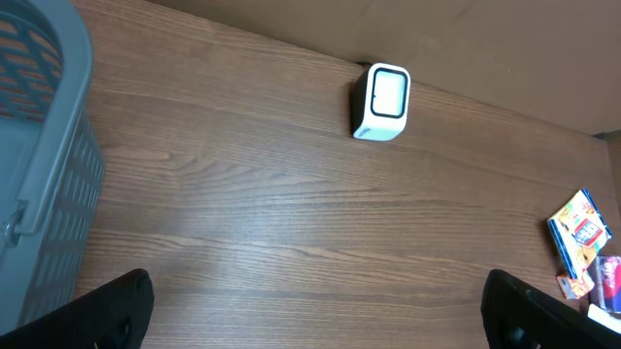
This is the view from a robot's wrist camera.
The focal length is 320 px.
closer to camera (the point at (414, 125) vs the point at (605, 133)) ... the point at (414, 125)
the point at (221, 123) distance from the point at (64, 271) ... 29.5 cm
depth at the point at (221, 123) ... 52.2 cm
depth order the point at (495, 180) vs the point at (64, 271) - farther ... the point at (495, 180)
